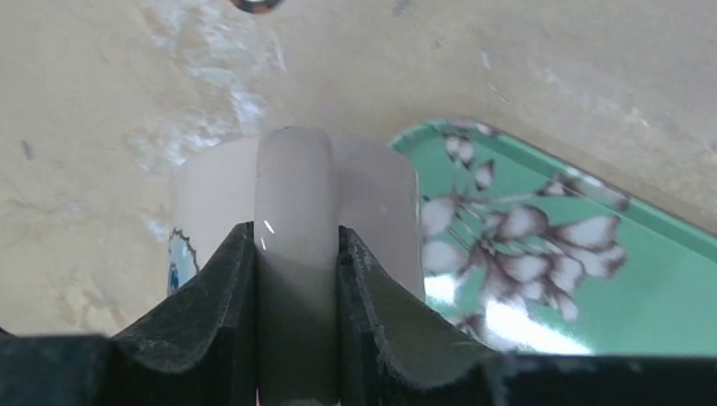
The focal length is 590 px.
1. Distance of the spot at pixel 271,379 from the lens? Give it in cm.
11.8cm.
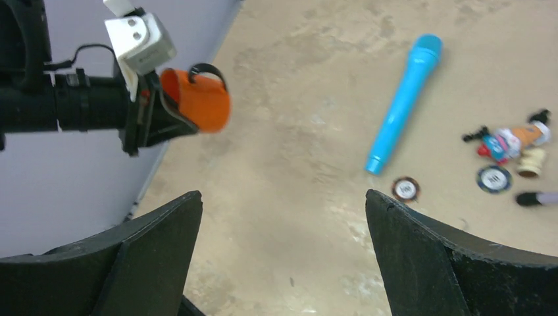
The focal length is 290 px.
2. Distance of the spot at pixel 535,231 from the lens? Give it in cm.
35.1cm.
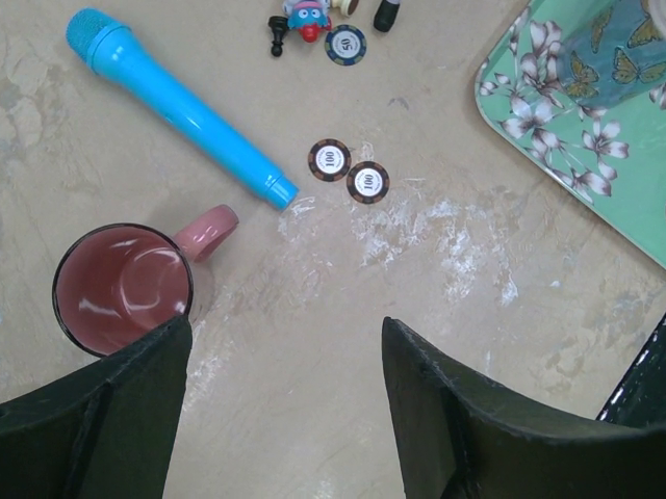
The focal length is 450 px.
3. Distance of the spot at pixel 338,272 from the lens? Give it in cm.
41.1cm.
